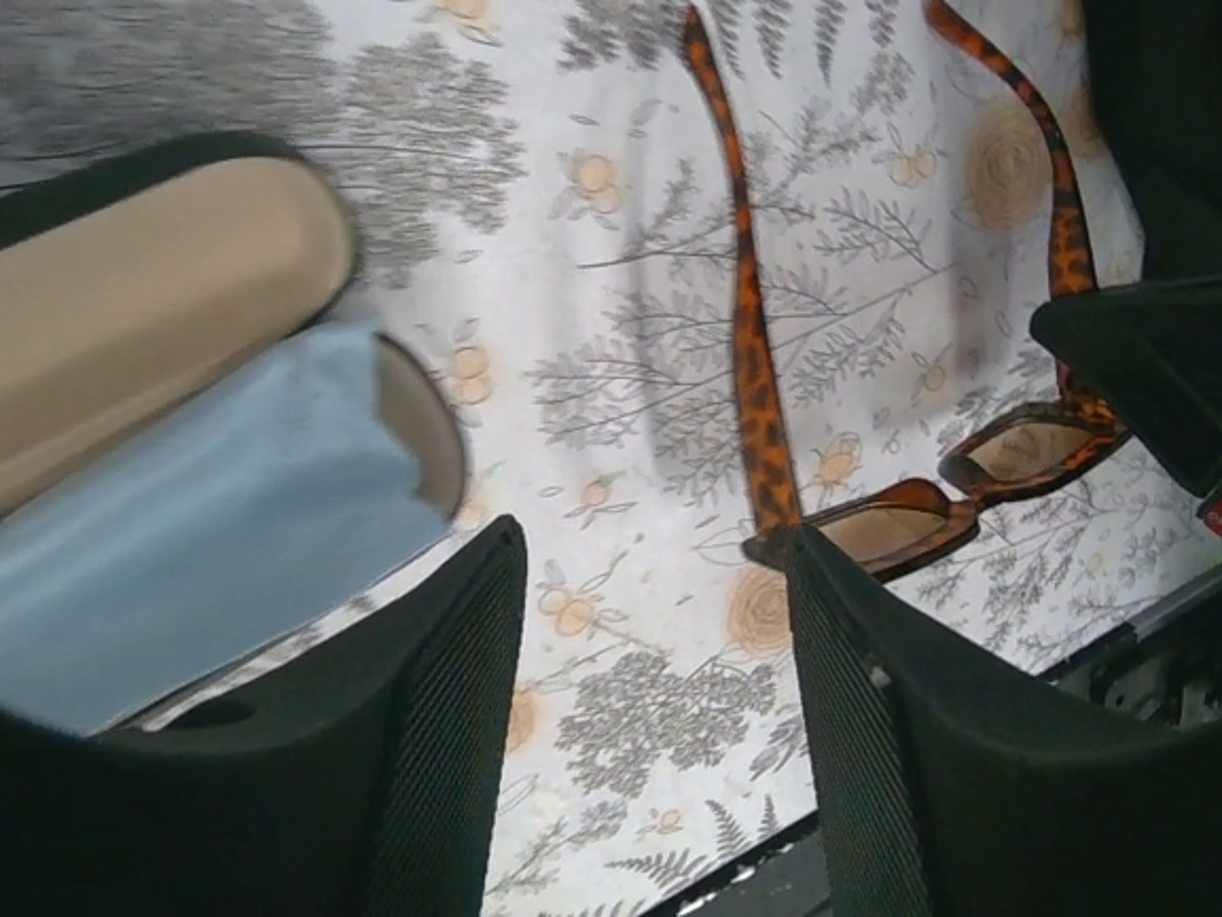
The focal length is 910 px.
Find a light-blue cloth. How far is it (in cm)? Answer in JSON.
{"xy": [246, 513], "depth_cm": 21.0}
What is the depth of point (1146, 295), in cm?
27.3
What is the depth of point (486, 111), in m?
0.226
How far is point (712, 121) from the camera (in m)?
0.255
